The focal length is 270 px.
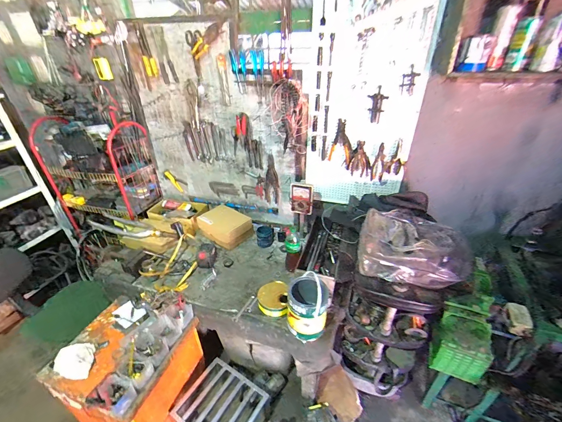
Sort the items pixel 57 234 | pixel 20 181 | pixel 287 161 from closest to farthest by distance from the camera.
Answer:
1. pixel 287 161
2. pixel 20 181
3. pixel 57 234

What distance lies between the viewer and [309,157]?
58.14 inches

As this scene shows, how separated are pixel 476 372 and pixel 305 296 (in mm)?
727

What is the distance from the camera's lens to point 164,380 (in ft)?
3.80

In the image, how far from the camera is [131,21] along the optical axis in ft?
4.51

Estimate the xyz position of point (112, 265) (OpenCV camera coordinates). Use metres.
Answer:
(-0.923, 0.300, 1.484)

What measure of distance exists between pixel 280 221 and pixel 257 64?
0.89 m

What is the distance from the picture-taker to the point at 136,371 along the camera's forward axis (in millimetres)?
1046

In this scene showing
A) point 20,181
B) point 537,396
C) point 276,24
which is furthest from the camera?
point 20,181

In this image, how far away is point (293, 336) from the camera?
3.741 ft

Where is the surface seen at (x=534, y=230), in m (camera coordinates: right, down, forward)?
(1.110, 0.085, 1.187)

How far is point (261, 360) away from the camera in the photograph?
1.44 metres

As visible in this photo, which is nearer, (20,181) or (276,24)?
(276,24)

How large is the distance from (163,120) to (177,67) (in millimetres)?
339

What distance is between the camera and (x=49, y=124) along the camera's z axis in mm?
1790

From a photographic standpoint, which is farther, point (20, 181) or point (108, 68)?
point (20, 181)

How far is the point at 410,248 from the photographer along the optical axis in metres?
0.94

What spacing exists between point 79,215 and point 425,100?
7.936ft

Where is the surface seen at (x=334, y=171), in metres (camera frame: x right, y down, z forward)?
(0.288, -0.211, 1.463)

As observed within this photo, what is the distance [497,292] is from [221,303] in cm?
128.6

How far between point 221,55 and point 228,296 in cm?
117.9

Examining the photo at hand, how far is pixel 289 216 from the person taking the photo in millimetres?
1707

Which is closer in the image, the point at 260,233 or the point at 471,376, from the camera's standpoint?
the point at 471,376
